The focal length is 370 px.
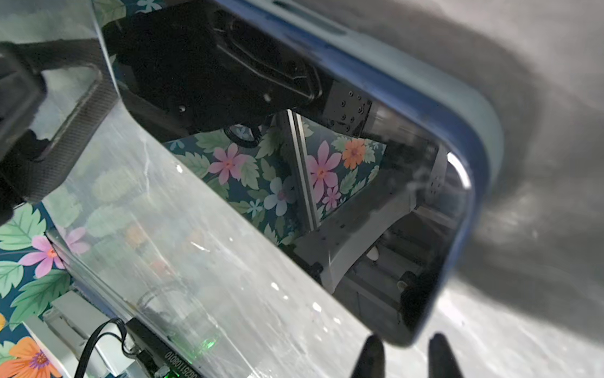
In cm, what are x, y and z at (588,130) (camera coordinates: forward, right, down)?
(5.5, 5.2, -1.0)

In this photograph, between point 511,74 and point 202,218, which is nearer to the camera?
point 511,74

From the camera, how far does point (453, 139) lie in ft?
0.208

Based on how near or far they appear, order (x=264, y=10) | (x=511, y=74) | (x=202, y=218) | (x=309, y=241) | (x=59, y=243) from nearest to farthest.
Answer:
(x=511, y=74) < (x=264, y=10) < (x=309, y=241) < (x=202, y=218) < (x=59, y=243)

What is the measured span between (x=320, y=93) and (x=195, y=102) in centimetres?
5.4

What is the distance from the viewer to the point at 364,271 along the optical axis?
110 millimetres

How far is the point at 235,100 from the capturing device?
4.64 inches

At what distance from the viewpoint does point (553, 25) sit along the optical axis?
0.052 metres

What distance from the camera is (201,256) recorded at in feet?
0.767

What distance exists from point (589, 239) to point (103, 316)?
1.929ft

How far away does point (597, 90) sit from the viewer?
51mm

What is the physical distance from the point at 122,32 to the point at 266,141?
6.5cm

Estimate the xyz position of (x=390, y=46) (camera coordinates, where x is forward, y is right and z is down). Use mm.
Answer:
(77, 20, -30)

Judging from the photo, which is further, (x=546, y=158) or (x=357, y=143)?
(x=357, y=143)

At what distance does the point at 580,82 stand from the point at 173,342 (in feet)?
1.365

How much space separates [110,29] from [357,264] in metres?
0.113

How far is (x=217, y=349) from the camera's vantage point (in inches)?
12.26

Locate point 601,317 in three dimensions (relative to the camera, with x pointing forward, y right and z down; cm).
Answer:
(7.1, 6.7, 2.8)

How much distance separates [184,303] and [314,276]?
209 mm

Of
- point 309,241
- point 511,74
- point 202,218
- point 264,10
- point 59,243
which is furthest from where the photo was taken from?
point 59,243

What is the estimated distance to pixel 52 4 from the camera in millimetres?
205

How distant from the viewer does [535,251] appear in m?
0.076

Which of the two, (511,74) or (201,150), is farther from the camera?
(201,150)
